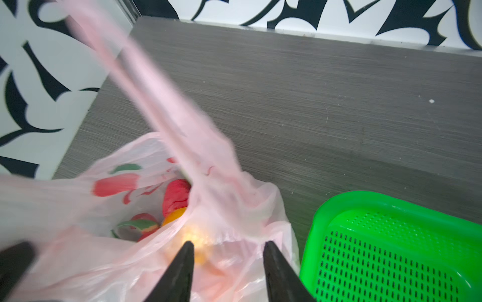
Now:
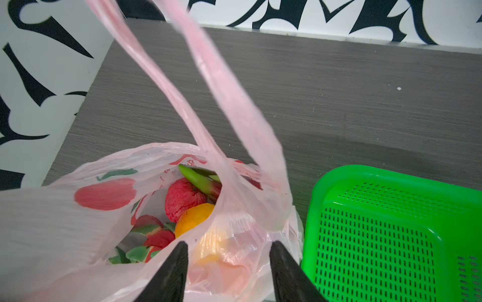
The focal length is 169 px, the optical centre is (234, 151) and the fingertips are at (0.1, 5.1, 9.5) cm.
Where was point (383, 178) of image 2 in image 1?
[400, 210]
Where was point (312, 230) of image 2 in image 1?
[312, 254]
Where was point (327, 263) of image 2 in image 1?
[329, 294]
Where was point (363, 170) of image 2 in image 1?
[377, 198]
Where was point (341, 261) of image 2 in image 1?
[345, 293]
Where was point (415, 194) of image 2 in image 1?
[440, 232]
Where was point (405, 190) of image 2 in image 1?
[427, 226]
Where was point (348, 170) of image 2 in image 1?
[359, 196]
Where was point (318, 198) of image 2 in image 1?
[323, 221]
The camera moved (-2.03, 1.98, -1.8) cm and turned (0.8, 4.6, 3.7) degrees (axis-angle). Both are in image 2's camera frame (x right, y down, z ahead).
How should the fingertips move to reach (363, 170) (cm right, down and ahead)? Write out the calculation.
Match in image 1: (377, 198)
Lens distortion: small
With the camera's turn undone = (377, 198) rotated by (-0.8, -4.6, -3.7) degrees = (358, 189)
Shift in y = 189 - 170 = 19 px
Pixels from centre = 189 - 151 = 38 px
Depth = (focal length * move down - pixels from centre * move ahead) / shift = (169 * 1.98 - 38 * (-1.8)) / 19 = (334.62 - (-68.4)) / 19 = 403.02 / 19 = 21.2 cm
Right of the camera ≈ 16.4 cm
Down from the camera ≈ 2.1 cm
From the fingertips = (right, down, depth) - fingertips = (16.4, 2.1, 21.2) - (0.1, 5.1, 9.5) = (16.3, -3.0, 11.7) cm
Between the fingers? no
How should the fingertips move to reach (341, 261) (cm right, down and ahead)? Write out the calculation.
Match in image 1: (345, 293)
Lens distortion: small
With the camera's turn undone = (345, 293) rotated by (-0.8, -4.6, -3.7) degrees = (336, 283)
Shift in y = 283 - 261 = 22 px
Pixels from centre = 283 - 151 = 132 px
Depth = (focal length * move down - pixels from centre * move ahead) / shift = (169 * 1.98 - 132 * (-1.8)) / 22 = (334.62 - (-237.6)) / 22 = 572.22 / 22 = 26.0 cm
Right of the camera ≈ 16.7 cm
Down from the camera ≈ 15.8 cm
From the fingertips = (right, down, depth) - fingertips = (16.7, 15.8, 26.0) - (0.1, 5.1, 9.5) = (16.6, 10.7, 16.5) cm
Between the fingers? no
